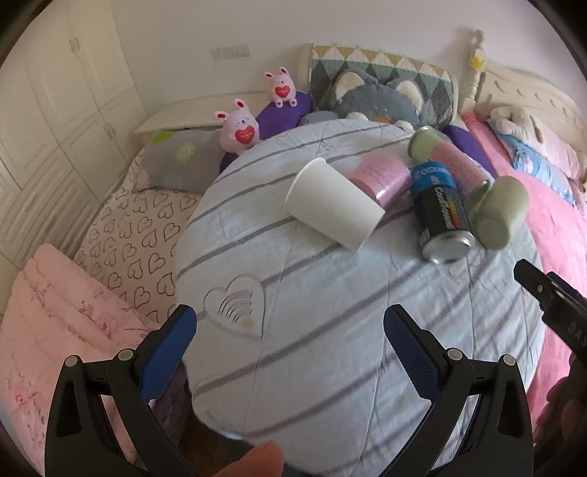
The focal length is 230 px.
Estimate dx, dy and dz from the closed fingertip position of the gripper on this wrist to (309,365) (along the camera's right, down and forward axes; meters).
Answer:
(0.018, 0.071, 0.042)

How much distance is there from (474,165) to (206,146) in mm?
948

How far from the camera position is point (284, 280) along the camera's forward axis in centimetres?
22.0

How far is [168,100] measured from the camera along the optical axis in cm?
129.4

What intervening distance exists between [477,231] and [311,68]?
944 mm

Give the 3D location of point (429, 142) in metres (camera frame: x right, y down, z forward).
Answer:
(0.204, -0.143, 0.258)

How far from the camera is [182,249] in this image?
25.5 centimetres

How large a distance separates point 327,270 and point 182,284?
0.515 ft

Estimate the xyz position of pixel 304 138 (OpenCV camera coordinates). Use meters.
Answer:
(0.028, -0.177, 0.361)

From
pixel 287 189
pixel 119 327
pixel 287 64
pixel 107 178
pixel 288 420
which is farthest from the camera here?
pixel 107 178

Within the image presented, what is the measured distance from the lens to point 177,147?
3.008 ft

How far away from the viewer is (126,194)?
100.8cm

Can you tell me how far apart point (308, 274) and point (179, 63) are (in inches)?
64.21

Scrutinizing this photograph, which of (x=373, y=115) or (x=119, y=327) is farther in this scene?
(x=373, y=115)

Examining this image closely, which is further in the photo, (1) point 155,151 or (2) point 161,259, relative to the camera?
(1) point 155,151

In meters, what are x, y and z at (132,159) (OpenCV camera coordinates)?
(-1.291, -0.675, 1.458)

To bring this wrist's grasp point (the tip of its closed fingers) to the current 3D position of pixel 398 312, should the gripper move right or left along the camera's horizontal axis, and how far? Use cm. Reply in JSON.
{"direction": "right", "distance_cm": 5.3}

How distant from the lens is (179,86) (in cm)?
117.8

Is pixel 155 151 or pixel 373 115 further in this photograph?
pixel 155 151

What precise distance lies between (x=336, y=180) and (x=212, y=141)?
85.5 centimetres

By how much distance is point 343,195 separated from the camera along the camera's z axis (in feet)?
0.672

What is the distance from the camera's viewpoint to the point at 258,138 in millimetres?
588

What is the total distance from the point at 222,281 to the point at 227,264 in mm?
20

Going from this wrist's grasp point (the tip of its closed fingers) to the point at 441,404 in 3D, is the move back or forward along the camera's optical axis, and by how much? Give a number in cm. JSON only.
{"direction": "back", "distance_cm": 8.9}

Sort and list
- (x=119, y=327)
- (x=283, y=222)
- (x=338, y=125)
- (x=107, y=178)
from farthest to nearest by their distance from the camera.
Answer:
(x=107, y=178) > (x=119, y=327) > (x=338, y=125) > (x=283, y=222)

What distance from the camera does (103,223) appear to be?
35.68 inches

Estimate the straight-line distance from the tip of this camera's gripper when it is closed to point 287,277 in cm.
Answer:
9.1
